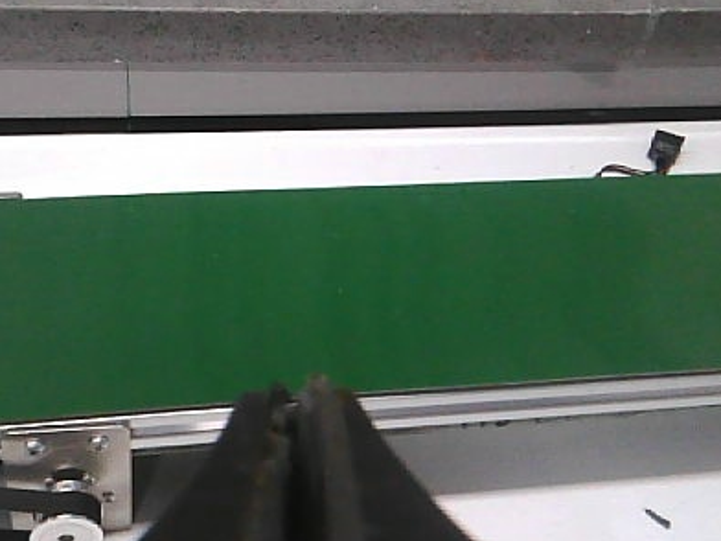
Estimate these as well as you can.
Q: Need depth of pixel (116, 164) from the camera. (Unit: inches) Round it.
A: 24 in
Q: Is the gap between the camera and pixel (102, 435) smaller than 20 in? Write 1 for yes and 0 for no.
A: 1
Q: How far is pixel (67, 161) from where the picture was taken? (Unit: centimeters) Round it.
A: 61 cm
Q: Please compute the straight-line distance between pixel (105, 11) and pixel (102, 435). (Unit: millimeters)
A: 331 mm
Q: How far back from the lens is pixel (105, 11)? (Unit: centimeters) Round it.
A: 58 cm
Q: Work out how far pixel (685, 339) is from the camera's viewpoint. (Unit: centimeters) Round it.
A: 43 cm
